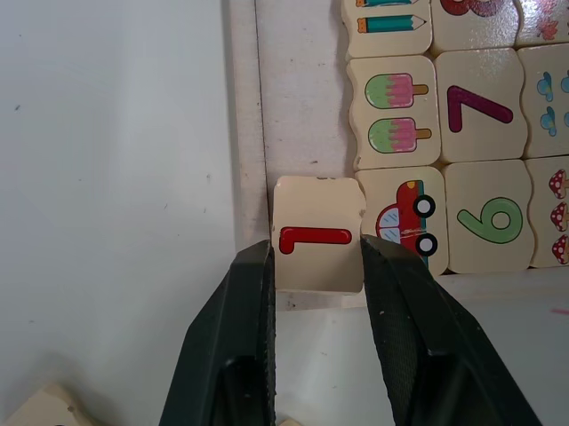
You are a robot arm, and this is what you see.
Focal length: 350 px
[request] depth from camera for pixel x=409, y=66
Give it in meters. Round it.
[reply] About 0.11 m from the camera.
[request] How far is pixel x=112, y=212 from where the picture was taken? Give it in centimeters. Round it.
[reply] Roughly 12 cm from the viewpoint.
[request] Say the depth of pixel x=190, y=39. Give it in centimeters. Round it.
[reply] Roughly 12 cm from the viewpoint.
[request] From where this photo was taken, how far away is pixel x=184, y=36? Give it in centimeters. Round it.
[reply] 12 cm.
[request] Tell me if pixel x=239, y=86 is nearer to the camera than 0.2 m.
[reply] Yes.
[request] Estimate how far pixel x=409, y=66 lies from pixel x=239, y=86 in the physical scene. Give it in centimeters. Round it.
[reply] About 6 cm.
